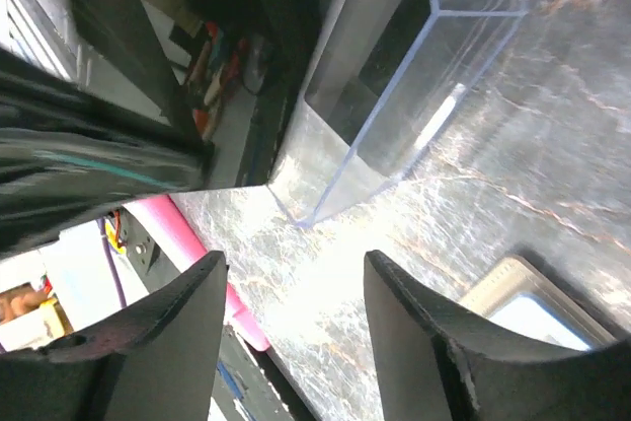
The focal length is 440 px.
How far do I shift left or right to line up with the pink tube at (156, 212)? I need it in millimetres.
Left: 121 millimetres
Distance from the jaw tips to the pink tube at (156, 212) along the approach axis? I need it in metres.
Approximately 0.153 metres
